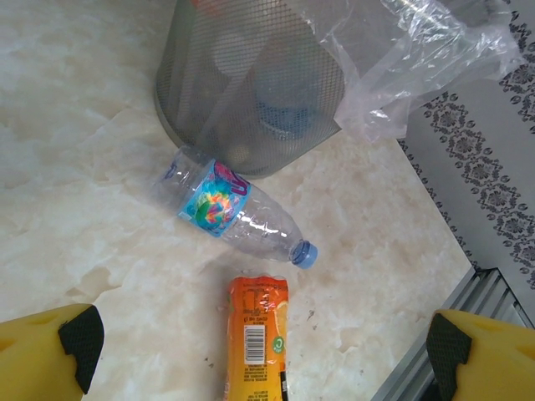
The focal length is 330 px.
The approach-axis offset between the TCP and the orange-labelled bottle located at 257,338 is 14.6 cm.
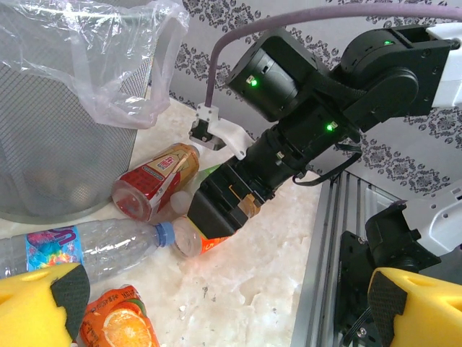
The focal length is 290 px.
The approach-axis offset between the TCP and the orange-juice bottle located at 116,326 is 10.3 cm.
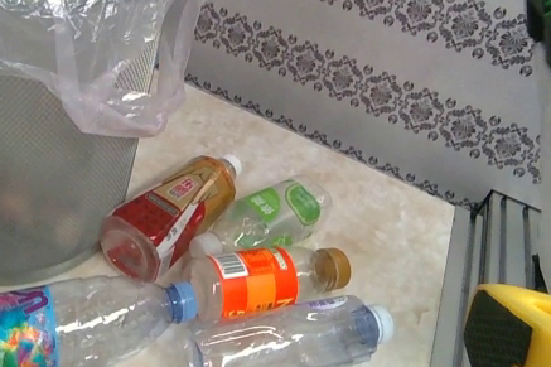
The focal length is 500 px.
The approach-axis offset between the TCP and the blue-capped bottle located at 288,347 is 20.7 cm.
